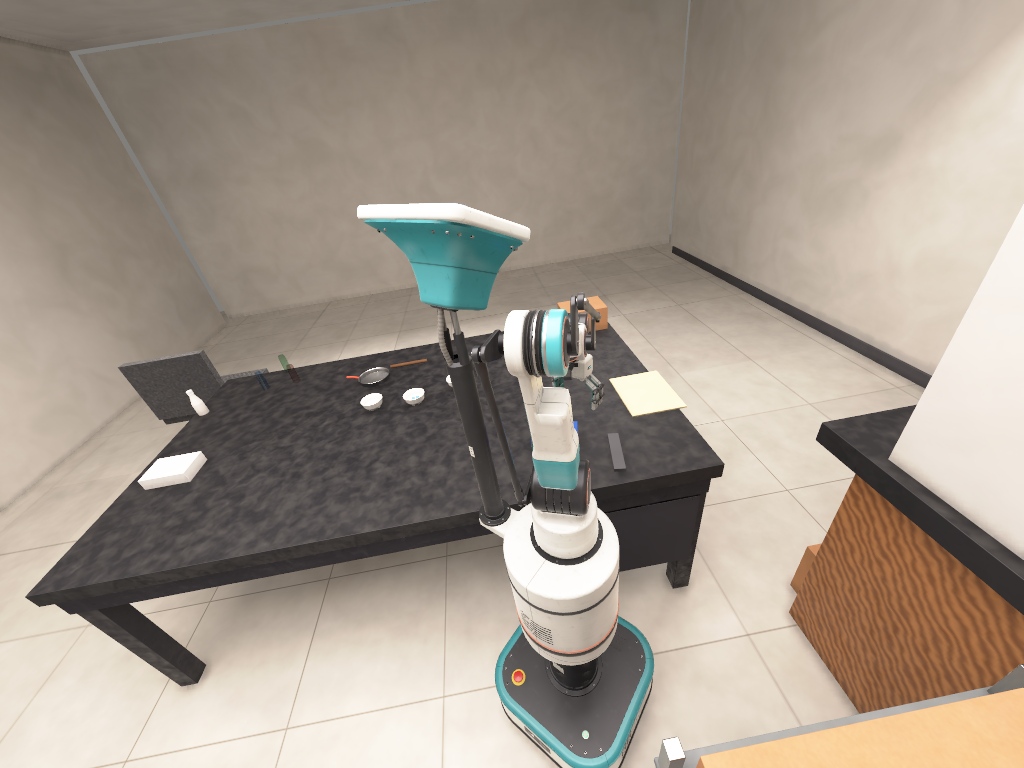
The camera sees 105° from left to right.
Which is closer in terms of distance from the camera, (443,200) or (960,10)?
(960,10)

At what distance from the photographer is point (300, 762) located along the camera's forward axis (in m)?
1.393

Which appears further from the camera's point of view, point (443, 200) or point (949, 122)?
point (443, 200)

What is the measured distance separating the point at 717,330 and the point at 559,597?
3.330m

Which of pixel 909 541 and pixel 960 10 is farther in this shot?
pixel 960 10

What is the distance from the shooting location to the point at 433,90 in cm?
461.1

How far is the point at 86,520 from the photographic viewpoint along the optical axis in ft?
8.464

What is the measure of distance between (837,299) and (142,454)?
568.6 centimetres

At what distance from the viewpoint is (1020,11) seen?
1.888 m

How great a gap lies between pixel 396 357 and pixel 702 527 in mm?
1849

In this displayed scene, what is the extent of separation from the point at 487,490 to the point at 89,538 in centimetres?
150.9

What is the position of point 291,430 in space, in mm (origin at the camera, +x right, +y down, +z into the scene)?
(-1001, 211, 1784)

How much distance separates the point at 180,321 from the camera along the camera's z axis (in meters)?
4.692

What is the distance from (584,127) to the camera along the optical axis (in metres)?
4.993

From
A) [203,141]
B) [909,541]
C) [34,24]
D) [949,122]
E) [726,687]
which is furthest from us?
[203,141]

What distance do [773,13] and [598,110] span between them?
2010mm

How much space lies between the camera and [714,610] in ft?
5.326

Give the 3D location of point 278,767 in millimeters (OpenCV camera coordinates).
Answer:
(-826, 1357, 1390)

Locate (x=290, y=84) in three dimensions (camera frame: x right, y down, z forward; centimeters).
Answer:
(-249.6, -337.5, 442.8)

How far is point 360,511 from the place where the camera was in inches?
52.25

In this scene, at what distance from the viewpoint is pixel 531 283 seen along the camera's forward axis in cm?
525.2

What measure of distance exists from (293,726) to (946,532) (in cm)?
212.5

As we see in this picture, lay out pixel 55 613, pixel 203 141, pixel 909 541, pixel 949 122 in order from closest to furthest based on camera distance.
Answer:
pixel 909 541 → pixel 55 613 → pixel 949 122 → pixel 203 141
